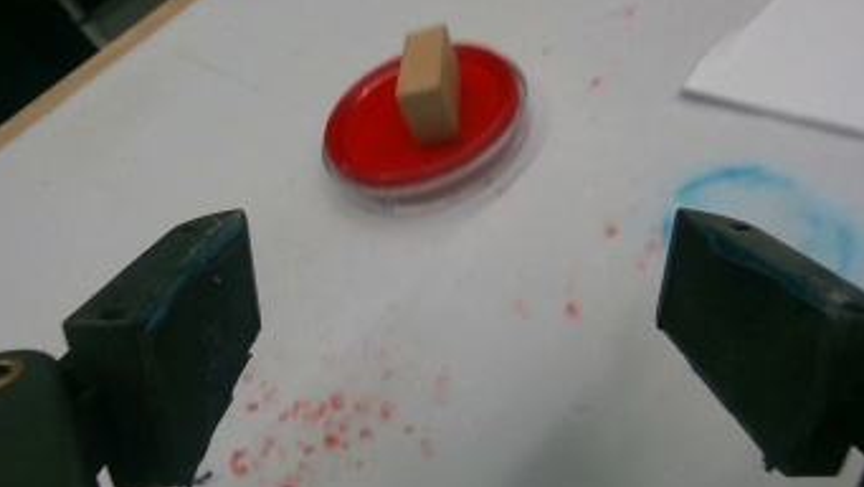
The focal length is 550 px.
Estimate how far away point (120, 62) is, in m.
0.36
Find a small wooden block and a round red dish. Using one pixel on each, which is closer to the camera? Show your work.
Small wooden block: at (429, 79), depth ≈ 17.3 cm
Round red dish: at (376, 158), depth ≈ 19.8 cm
Depths: 17.3 < 19.8
Closer to the camera: small wooden block
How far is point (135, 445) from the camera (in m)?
0.07
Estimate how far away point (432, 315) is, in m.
0.17
